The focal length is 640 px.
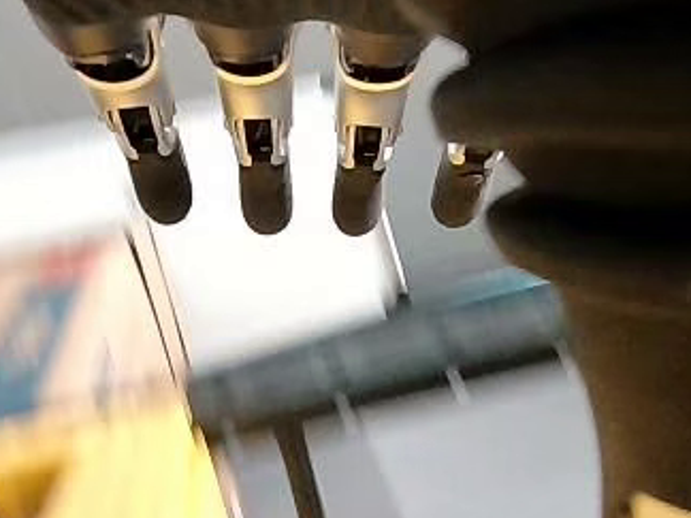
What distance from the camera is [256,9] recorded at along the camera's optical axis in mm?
85

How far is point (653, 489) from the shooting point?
73 mm

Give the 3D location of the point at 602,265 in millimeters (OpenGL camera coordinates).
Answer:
(22, -1, -58)

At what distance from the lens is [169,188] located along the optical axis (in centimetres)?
15.7

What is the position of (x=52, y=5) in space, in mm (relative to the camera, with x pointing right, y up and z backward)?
(-40, 34, -91)

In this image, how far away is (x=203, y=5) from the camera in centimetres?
8.5

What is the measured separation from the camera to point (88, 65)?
0.372 ft

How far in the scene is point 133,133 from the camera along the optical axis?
0.14 m

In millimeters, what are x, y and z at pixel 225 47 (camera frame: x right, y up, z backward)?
(-20, 34, -108)

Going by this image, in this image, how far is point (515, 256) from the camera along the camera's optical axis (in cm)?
6.8

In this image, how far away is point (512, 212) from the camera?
0.223 ft

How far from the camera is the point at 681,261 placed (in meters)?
0.05
